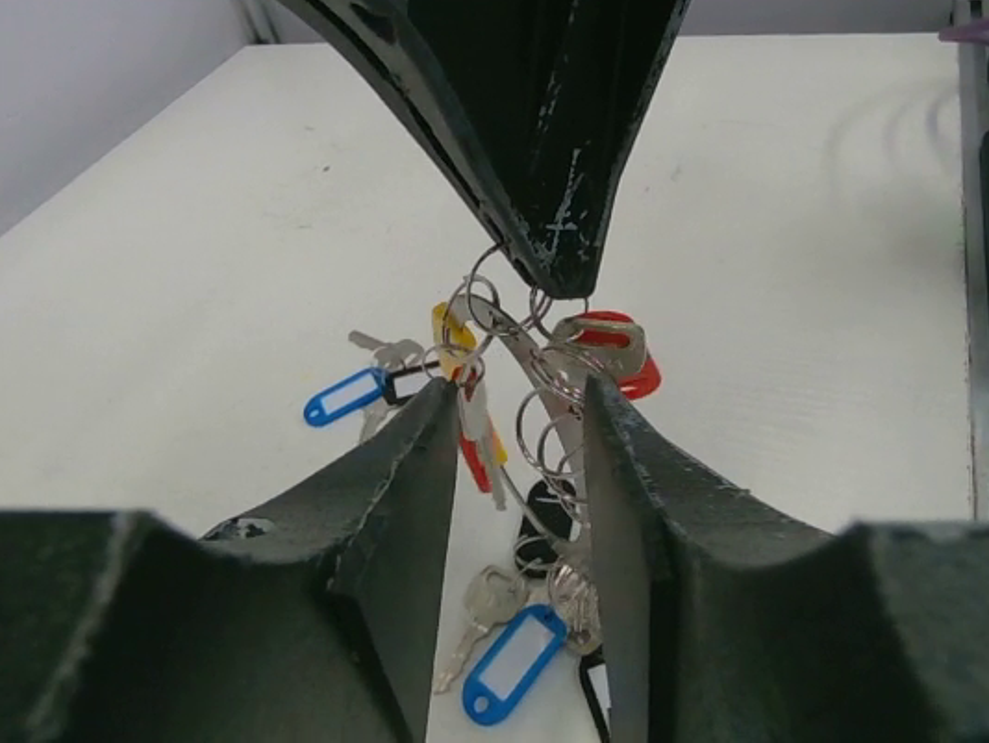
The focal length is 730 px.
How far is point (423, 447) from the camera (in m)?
0.104
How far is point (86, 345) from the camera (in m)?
0.469
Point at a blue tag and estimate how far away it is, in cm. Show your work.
Location: (528, 642)
Edges: (491, 648), (534, 681)
Size in pixels = sqrt((534 - 491)^2 + (681 - 648)^2) = 54 px
Actual size ≈ 2.1 cm
Depth = focal length * actual size / size in pixels = 730 * 2.1 / 54 = 28.4 cm
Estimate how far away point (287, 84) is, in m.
0.710
